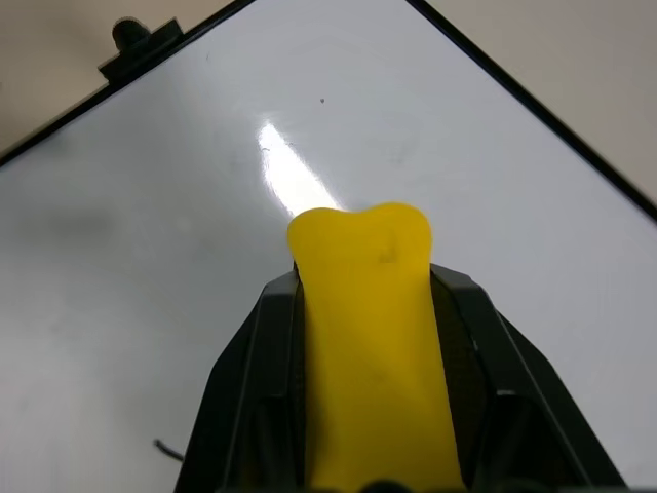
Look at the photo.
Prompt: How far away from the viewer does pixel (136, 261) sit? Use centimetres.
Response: 11.8

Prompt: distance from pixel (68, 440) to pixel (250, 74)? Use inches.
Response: 4.7

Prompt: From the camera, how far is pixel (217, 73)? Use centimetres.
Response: 13.4

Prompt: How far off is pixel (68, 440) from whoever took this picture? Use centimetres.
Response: 10.4

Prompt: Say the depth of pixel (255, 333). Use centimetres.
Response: 7.1

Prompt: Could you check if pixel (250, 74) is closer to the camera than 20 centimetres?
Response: yes

